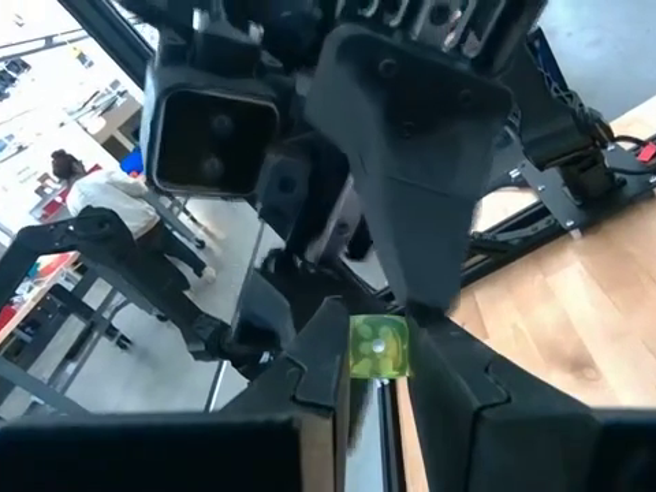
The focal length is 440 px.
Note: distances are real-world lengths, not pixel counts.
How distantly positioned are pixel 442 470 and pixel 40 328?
4.12 meters

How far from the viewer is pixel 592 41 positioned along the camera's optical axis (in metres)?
2.76

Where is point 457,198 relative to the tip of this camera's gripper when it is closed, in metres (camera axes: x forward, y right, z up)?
(0.027, 0.027, 0.032)

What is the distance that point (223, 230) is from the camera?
4.93 metres

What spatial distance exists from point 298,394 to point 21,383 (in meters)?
3.46

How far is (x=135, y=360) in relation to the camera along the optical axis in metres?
4.00

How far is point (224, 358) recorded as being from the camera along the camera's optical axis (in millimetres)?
758

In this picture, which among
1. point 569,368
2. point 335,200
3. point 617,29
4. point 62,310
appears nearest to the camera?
point 335,200

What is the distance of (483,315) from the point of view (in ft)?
1.94

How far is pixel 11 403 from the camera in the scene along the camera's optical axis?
2894 mm

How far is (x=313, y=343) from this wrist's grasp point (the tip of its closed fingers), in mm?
34

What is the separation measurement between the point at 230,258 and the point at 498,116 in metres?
4.10

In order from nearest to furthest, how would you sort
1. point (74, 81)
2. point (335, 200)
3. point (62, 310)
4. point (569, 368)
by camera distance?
point (335, 200), point (569, 368), point (62, 310), point (74, 81)

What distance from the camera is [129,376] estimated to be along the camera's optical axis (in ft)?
12.31

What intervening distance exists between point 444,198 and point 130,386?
402.0 cm

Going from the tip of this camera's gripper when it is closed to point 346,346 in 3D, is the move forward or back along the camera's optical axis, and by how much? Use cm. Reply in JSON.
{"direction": "back", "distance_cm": 2.8}

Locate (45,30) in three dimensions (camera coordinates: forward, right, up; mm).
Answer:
(4111, -2609, 1993)

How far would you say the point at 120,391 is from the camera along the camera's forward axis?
3628 mm

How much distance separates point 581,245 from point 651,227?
3.06 inches

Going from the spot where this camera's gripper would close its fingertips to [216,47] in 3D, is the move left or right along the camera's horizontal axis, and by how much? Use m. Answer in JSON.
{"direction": "left", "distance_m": 0.052}

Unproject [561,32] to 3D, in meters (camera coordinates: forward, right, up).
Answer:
(3.202, 1.723, 1.581)

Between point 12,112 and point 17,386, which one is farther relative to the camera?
point 12,112

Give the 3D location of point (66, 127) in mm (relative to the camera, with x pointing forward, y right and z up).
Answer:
(4855, -2851, 1290)

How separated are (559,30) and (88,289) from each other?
4248 millimetres

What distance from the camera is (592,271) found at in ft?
1.73

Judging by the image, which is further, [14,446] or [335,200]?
[335,200]
